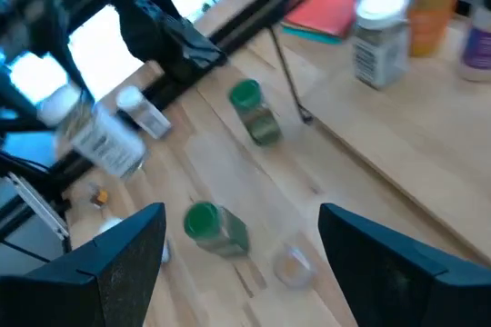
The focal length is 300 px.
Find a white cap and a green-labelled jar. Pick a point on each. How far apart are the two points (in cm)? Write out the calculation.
White cap: pixel (385, 17), depth ≈ 28.9 cm
Green-labelled jar: pixel (215, 228), depth ≈ 31.7 cm
Gap across the image ≈ 27.2 cm
Depth gap = 31.7 - 28.9 = 2.8 cm
Straight-line distance = √(gap across the image² + depth gap²) = √(27.2² + 2.8²) = 27.3 cm
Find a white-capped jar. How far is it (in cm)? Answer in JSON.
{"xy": [103, 139], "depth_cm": 28.5}
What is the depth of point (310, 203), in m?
0.390
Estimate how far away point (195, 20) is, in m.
0.704
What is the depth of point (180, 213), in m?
0.473
